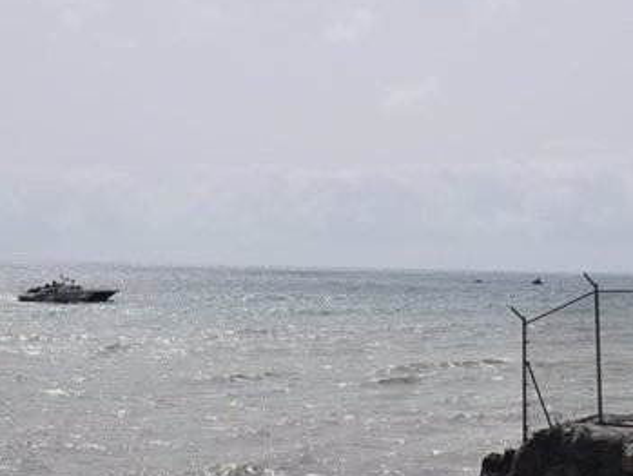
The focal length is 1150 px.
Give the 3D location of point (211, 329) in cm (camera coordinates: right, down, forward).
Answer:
(-566, 496, 6255)

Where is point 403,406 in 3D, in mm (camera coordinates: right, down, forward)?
(2219, 4275, 29201)

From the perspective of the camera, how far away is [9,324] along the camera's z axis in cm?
6820

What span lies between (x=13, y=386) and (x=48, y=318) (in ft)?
131

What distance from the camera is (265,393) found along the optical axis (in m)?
32.3

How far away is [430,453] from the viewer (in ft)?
73.6

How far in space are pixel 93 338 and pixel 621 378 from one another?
29.6m

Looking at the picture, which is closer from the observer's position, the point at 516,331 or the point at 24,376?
the point at 24,376

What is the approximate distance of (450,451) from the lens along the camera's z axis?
22.7m

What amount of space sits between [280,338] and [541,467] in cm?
3893

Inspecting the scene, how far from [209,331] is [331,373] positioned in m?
24.0

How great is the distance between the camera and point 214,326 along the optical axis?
66246mm

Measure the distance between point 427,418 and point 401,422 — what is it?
840mm

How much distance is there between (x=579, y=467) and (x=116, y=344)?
123 feet

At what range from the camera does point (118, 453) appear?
22.8 meters

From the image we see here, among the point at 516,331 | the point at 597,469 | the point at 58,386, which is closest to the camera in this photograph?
the point at 597,469

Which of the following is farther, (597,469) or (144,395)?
(144,395)

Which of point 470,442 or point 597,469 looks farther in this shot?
point 470,442

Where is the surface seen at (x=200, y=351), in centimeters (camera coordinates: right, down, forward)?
(-473, 464, 4736)

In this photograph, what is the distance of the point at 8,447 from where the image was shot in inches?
924

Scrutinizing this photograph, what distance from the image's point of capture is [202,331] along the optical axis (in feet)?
199

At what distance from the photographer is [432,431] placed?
2512 centimetres

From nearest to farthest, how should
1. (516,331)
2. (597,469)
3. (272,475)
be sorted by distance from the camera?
(597,469) < (272,475) < (516,331)
